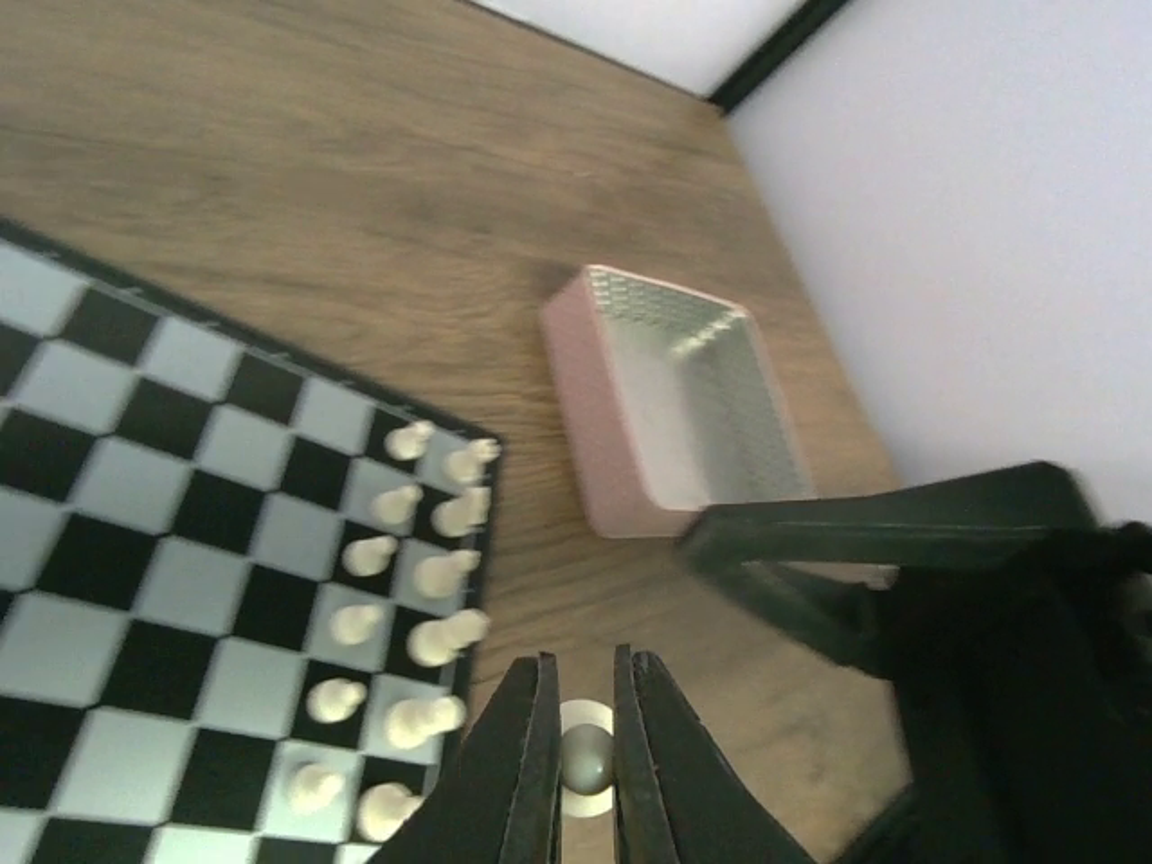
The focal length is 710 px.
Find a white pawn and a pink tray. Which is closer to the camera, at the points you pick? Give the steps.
White pawn: at (438, 576), depth ≈ 33.1 cm
Pink tray: at (677, 423), depth ≈ 52.3 cm
Comparison: 33.1 < 52.3
Closer to the camera: white pawn
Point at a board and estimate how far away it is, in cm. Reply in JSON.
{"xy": [193, 467], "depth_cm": 28.4}
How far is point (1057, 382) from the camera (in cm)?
65.8
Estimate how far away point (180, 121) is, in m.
0.369
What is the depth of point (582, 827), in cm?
34.2
